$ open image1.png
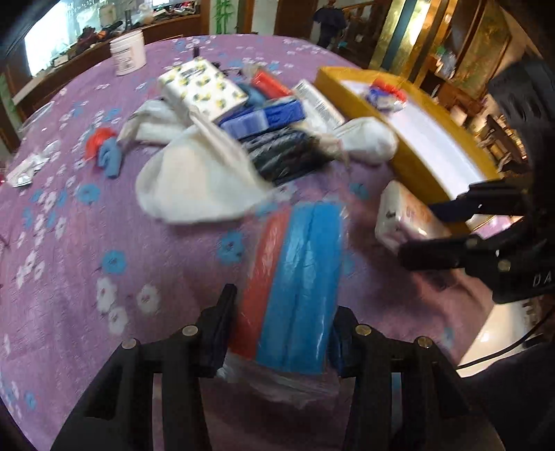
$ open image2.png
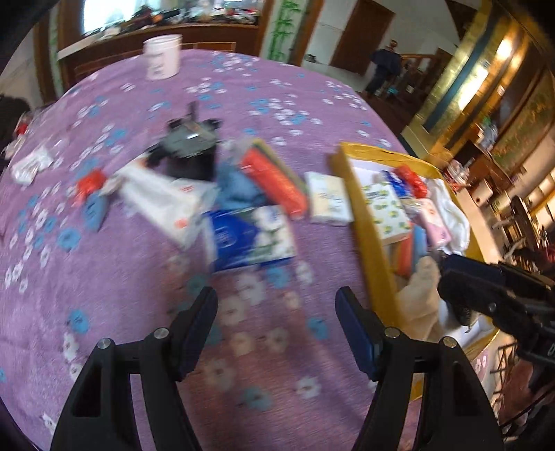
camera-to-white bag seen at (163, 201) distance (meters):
0.171
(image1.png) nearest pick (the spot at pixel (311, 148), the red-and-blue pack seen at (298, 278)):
red-and-blue pack seen at (298, 278)
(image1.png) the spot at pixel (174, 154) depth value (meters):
0.116
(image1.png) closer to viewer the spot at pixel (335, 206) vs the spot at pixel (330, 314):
spot at pixel (330, 314)
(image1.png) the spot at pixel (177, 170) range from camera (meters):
0.116
